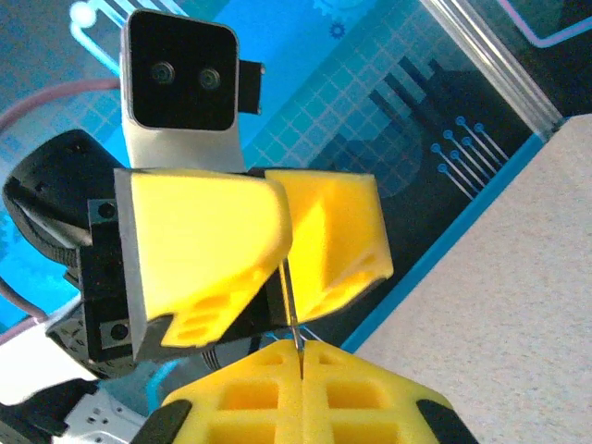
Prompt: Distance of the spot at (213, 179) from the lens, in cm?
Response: The z-distance from the camera to the spot at (213, 179) is 7.6 centimeters.

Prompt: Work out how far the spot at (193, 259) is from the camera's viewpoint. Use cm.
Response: The distance from the camera to the spot at (193, 259) comes out to 7.4 centimeters.

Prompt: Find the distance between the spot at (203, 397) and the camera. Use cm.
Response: The spot at (203, 397) appears at a camera distance of 6.5 centimeters.

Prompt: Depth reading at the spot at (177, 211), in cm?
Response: Along the camera's viewing axis, the spot at (177, 211) is 7.6 centimeters out.

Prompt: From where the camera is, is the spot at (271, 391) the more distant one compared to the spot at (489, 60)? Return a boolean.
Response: false

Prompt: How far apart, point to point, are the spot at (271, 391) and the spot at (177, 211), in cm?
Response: The distance separating the spot at (271, 391) and the spot at (177, 211) is roughly 4.2 centimeters.

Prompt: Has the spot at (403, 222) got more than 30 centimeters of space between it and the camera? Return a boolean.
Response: true

